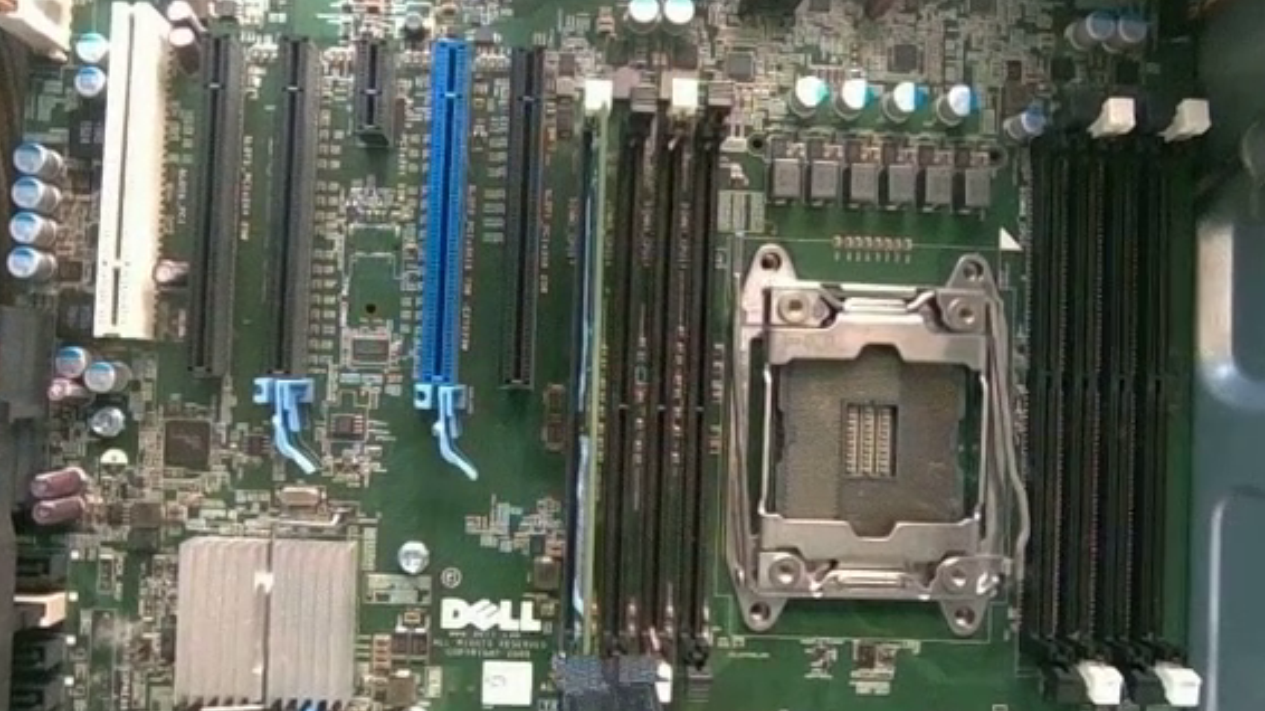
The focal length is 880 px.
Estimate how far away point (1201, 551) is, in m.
0.238
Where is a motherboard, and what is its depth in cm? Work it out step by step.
Location: (378, 291)
Opposite edges: (56, 373), (1183, 373)
Apparent span = 1183 - 56 = 1127 px
Real span ≈ 30.6 cm
Depth = focal length * real span / apparent span = 880 * 30.6 / 1127 = 23.9 cm
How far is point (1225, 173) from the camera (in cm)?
23.9
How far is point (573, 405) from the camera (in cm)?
23.8
